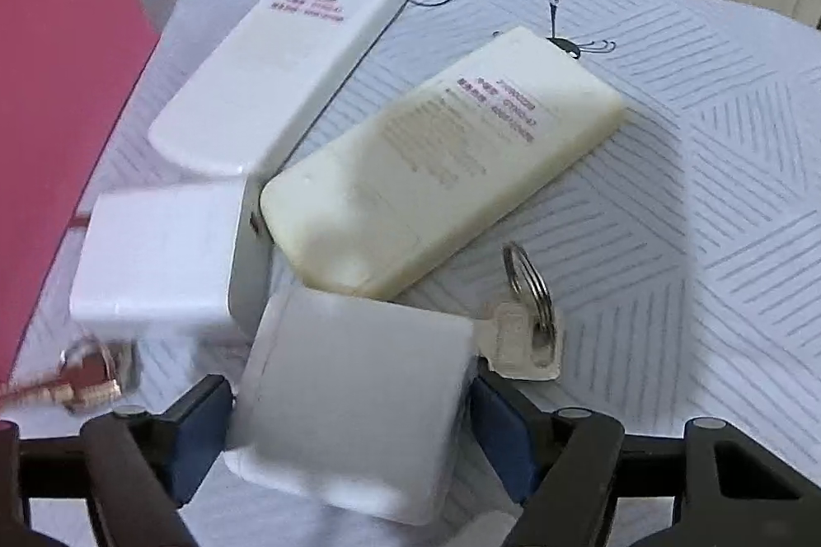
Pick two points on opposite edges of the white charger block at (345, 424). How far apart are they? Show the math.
Actual span ≈ 4.7 cm
Opposite edges: (327, 504), (373, 301)
Span in pixels = sqrt((373 - 327)^2 + (504 - 301)^2) = 208 px
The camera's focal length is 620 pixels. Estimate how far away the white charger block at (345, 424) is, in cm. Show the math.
Depth = focal length * actual span / span in pixels = 620 * 4.7 / 208 = 14.0 cm
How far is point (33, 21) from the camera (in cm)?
19.7
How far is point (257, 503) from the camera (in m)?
0.167
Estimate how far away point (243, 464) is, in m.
0.130
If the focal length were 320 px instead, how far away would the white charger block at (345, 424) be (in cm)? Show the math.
Depth = focal length * actual span / span in pixels = 320 * 4.7 / 208 = 7.2 cm
